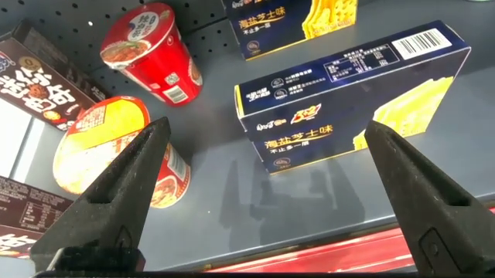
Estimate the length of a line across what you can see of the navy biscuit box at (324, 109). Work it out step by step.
Actual size ≈ 16.6 cm
Edge pixels: (247, 135), (462, 65)
Size in pixels = sqrt((462 - 247)^2 + (135 - 65)^2) = 226 px
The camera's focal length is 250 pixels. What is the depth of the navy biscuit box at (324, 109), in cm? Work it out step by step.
Depth = focal length * actual size / size in pixels = 250 * 16.6 / 226 = 18.4 cm
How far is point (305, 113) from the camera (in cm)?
19.4
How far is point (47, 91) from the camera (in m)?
0.341
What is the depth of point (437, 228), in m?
0.077
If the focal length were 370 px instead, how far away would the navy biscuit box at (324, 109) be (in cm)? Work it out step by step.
Depth = focal length * actual size / size in pixels = 370 * 16.6 / 226 = 27.2 cm
